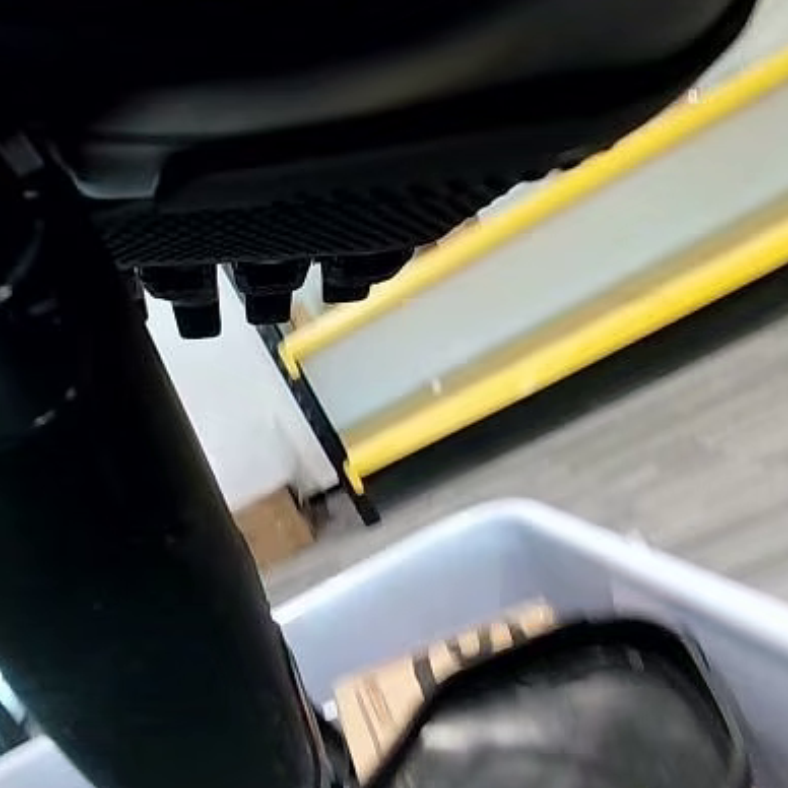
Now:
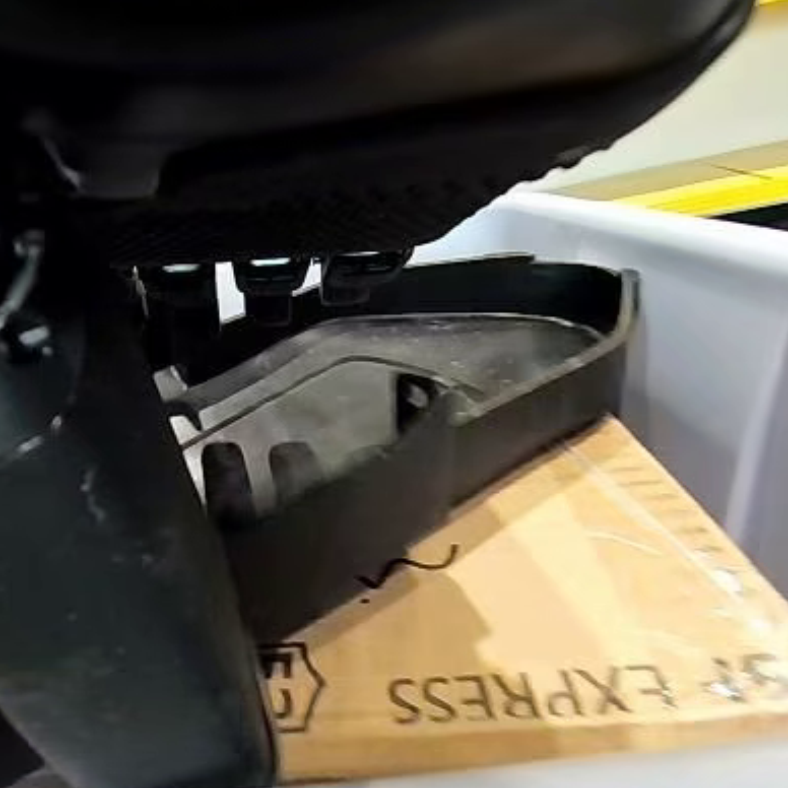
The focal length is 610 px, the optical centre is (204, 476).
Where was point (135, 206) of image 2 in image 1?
on the gripper
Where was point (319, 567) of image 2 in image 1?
out of view
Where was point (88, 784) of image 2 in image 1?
on the gripper
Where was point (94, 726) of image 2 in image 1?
on the gripper
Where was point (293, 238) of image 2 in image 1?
on the gripper
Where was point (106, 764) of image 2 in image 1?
on the gripper
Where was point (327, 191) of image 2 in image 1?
on the gripper
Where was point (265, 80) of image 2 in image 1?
on the gripper
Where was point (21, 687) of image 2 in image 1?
on the gripper
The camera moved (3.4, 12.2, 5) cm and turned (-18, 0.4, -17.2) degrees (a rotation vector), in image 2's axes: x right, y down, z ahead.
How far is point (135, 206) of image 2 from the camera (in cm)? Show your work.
Match in image 1: it moves with the camera, so can't triangulate
Estimated depth ≈ 6.0 cm
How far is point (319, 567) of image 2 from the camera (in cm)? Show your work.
Match in image 1: out of view, so can't triangulate
Estimated depth ≈ 11.8 cm
